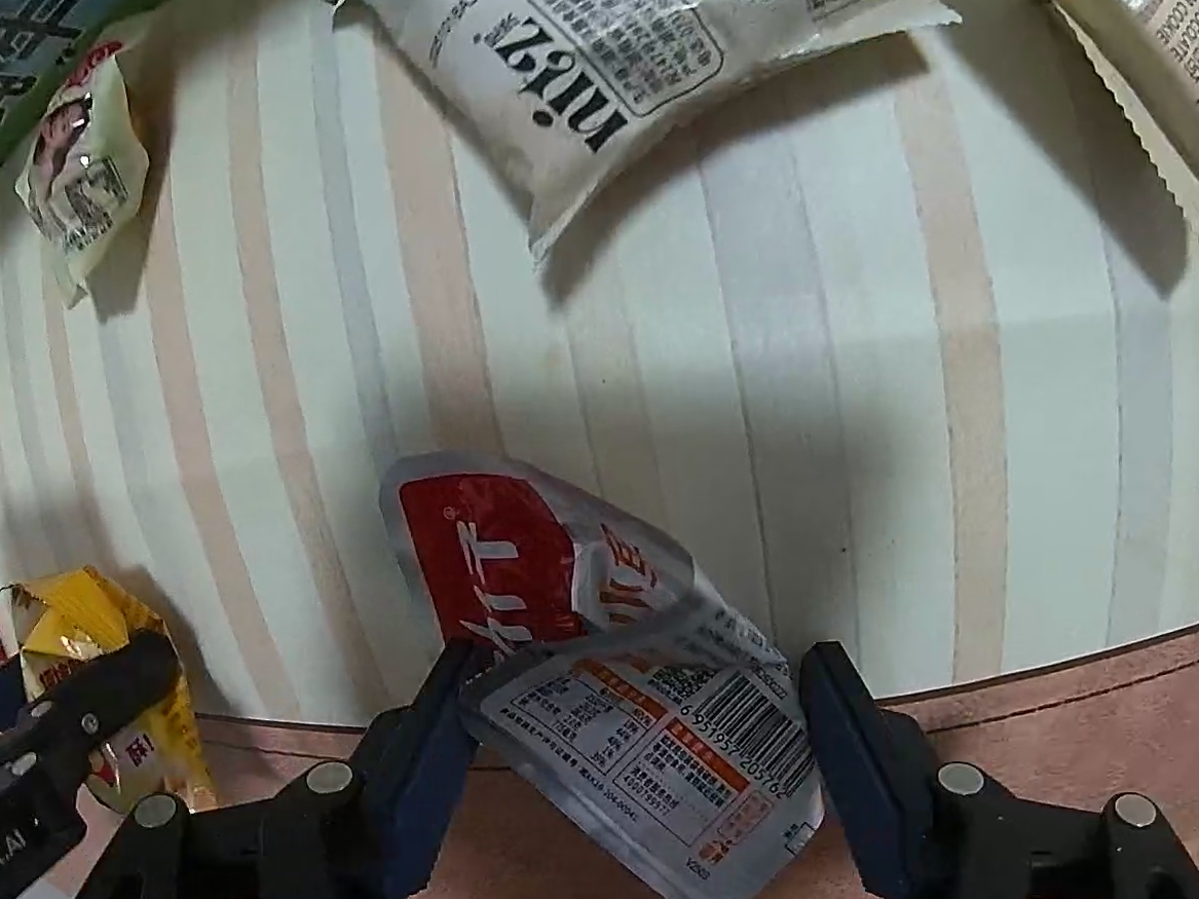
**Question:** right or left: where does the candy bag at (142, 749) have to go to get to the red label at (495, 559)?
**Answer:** right

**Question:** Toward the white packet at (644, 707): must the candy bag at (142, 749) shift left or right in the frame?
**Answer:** right

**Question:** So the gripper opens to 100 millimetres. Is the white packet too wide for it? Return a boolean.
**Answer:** false

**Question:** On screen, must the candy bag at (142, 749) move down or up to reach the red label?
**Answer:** up

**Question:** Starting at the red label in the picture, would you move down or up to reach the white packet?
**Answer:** down

